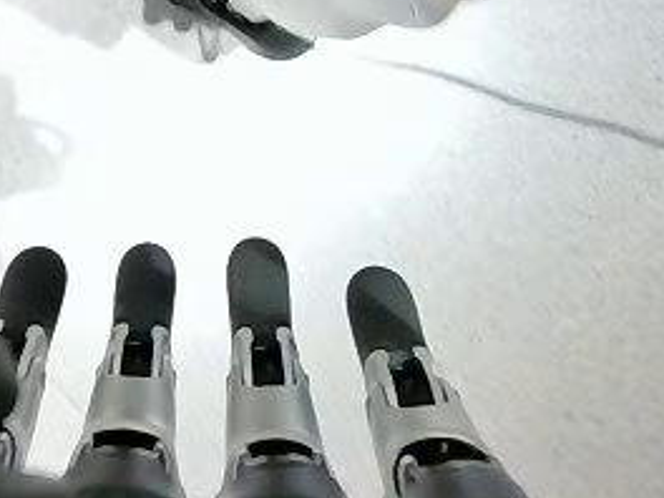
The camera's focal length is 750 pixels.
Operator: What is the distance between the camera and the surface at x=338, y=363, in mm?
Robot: I'd say 600 millimeters.
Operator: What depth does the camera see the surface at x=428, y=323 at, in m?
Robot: 0.610 meters, roughly.
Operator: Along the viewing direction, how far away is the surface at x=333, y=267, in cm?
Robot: Looks like 57.9 centimeters.
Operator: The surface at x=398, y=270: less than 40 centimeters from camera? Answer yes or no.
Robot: no
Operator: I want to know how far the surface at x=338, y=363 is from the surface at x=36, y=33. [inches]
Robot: About 13.2 inches apart.
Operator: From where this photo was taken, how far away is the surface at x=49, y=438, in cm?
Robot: Somewhere near 55.3 centimeters.
